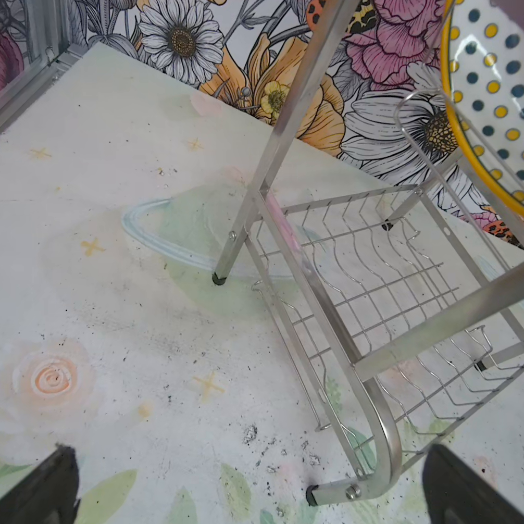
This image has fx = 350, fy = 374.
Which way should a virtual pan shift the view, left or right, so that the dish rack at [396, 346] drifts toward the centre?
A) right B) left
A)
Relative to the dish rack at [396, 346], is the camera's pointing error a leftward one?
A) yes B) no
A)
